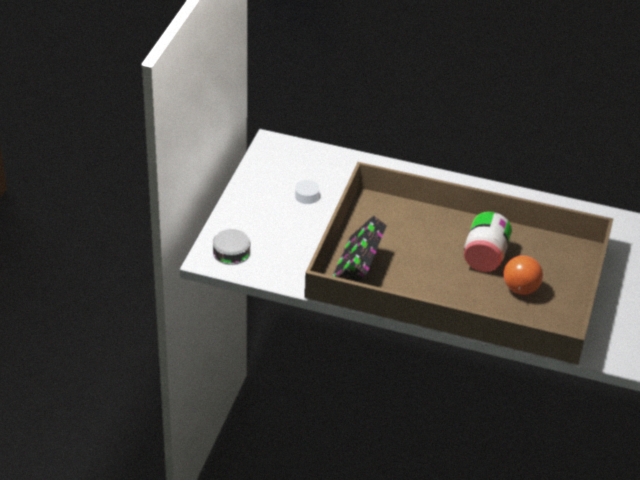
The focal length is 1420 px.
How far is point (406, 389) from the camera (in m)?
4.124
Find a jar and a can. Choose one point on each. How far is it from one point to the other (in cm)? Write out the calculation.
Jar: pixel (487, 241), depth ≈ 309.7 cm
Can: pixel (231, 246), depth ≈ 313.5 cm
Difference in the image plane ≈ 56.0 cm
Depth difference = 313.5 − 309.7 = 3.8 cm
Straight-line distance = √(difference in the image plane² + depth difference²) = √(56.0² + 3.8²) = 56.1 cm
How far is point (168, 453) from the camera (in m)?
3.559
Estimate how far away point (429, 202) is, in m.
3.313
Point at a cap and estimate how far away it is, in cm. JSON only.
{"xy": [307, 192], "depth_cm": 329.2}
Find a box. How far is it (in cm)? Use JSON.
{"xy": [360, 250], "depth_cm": 304.6}
